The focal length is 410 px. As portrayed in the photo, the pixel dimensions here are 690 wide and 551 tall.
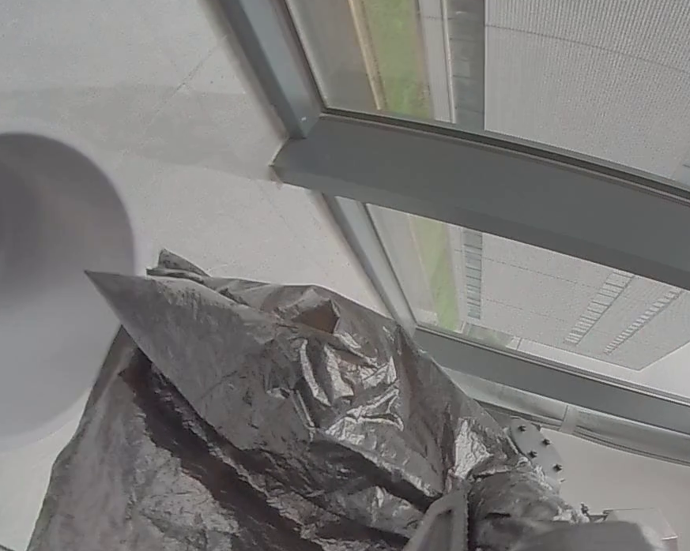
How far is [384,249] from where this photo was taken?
1.382m

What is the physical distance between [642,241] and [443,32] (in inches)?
18.47

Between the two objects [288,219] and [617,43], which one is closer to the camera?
[617,43]

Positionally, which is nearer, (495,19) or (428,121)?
(495,19)

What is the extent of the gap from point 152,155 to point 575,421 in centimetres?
233.9

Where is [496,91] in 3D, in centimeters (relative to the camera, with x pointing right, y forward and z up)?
(23.3, 60.3, 30.6)

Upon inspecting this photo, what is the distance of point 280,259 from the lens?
961 millimetres

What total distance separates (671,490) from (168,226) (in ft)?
9.630

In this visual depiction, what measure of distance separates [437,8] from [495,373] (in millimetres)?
1730

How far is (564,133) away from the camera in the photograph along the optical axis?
0.604 metres

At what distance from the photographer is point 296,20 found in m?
0.664

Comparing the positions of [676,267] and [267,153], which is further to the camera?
[267,153]

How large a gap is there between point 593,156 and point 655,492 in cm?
249.0

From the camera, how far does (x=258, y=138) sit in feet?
2.565

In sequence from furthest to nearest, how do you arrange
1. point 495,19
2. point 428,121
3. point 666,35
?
point 428,121 > point 495,19 > point 666,35

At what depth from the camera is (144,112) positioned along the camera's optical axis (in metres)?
0.556

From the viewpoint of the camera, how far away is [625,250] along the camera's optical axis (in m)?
0.567

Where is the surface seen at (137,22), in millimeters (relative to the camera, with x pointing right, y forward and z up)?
(-292, 490, 326)

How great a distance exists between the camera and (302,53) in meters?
0.723

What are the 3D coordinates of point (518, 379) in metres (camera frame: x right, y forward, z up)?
(0.832, 1.838, -0.517)

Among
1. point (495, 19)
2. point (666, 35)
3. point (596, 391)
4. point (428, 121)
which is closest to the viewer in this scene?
point (666, 35)

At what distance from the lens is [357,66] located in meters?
0.708

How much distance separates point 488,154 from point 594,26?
30.7cm
